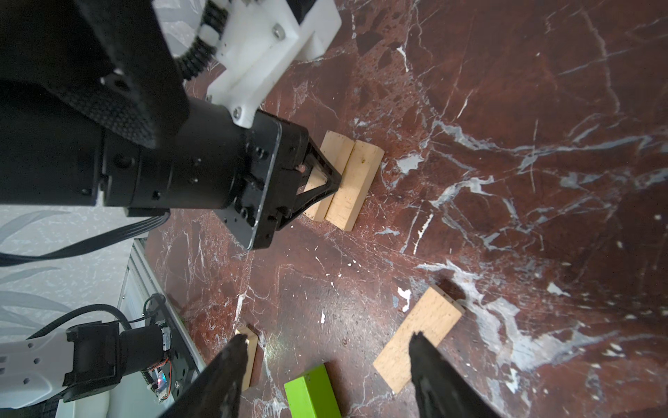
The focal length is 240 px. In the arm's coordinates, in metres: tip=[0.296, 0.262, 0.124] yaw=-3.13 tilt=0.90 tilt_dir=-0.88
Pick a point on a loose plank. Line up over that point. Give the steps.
Loose plank: pixel (427, 314)
Spot straight below the gripper: (414, 302)
Gap right in the image: about 0.013 m
Gap up in the image: about -0.005 m
Image right, in the arm's axes = (cos(yaw), sin(yaw)) = (cos(-3.13), sin(-3.13)) = (-1.000, -0.012)
Image up, in the arm's axes = (-sin(yaw), cos(yaw)) = (0.012, -1.000)
Move = gap right * image right + gap up * image up = 0.013 * (-1.000, -0.012) + (-0.005) * (0.012, -1.000) = (-0.013, 0.005) m
Goal = tip + move = (0.296, 0.262) + (-0.013, 0.005) = (0.283, 0.267) m
Distance to move = sqrt((-0.013)^2 + 0.005^2) = 0.014 m
Lined up before the move (within 0.02 m)? 0.014 < 0.02, so yes
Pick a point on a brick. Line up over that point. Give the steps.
Brick: pixel (310, 391)
Spot straight below the gripper: (414, 302)
Gap right in the image: about -0.086 m
Gap up in the image: about -0.074 m
Image right, in the arm's axes = (cos(yaw), sin(yaw)) = (cos(-3.13), sin(-3.13)) = (-1.000, -0.012)
Image up, in the arm's axes = (-sin(yaw), cos(yaw)) = (0.012, -1.000)
Move = gap right * image right + gap up * image up = -0.086 * (-1.000, -0.012) + (-0.074) * (0.012, -1.000) = (0.085, 0.075) m
Goal = tip + move = (0.296, 0.262) + (0.085, 0.075) = (0.381, 0.337) m
Distance to move = sqrt(0.085^2 + 0.075^2) = 0.113 m
Lined up before the move (within 0.02 m)? 0.113 >= 0.02, so no
